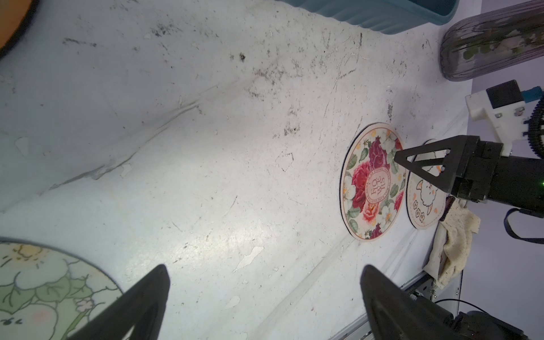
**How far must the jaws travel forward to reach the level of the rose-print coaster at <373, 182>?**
about 20.0 cm

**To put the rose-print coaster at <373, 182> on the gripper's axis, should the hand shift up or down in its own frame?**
down

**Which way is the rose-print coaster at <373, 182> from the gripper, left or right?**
right

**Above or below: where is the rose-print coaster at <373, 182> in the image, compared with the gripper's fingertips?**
above

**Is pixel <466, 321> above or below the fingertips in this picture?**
below

